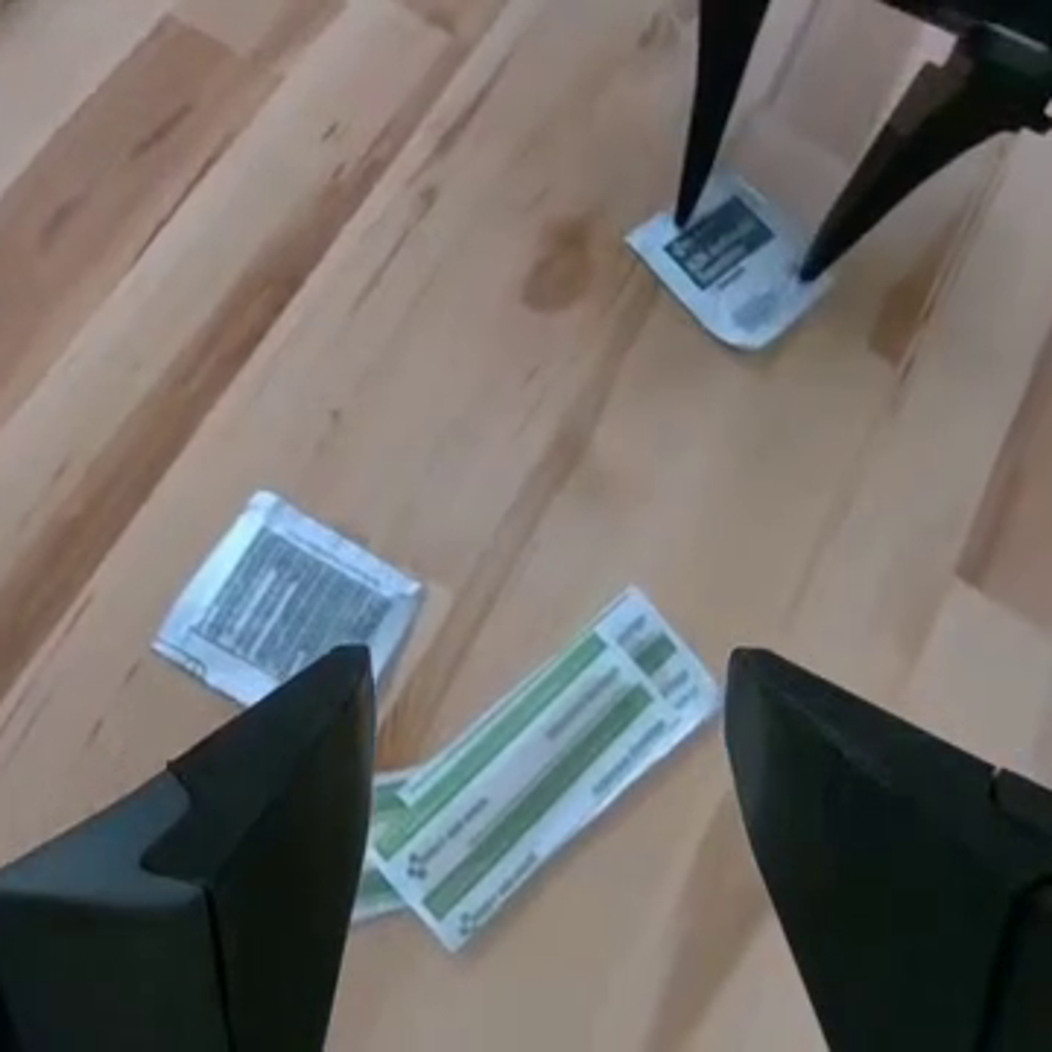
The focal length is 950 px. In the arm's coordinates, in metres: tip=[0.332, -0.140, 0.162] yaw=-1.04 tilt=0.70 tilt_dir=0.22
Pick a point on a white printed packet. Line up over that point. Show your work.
White printed packet: at (609, 705)
Where the gripper would land: (376, 783)
Gap right in the picture ~ 0.065 m
Gap up in the picture ~ 0.021 m
Picture right, in the arm's axes = (cos(yaw), sin(yaw)) = (cos(-1.04), sin(-1.04)) = (0.506, -0.862)
Picture up, in the arm's axes = (-sin(yaw), cos(yaw)) = (0.862, 0.506)
Move = gap right * picture right + gap up * picture up = 0.065 * (0.506, -0.862) + 0.021 * (0.862, 0.506) = (0.051, -0.045) m
New position = tip + move = (0.332, -0.140) + (0.051, -0.045) = (0.383, -0.185) m
Length of the move = sqrt(0.051**2 + (-0.045)**2) = 0.068 m
Lined up already (within 0.02 m)? 0.068 >= 0.02, so no
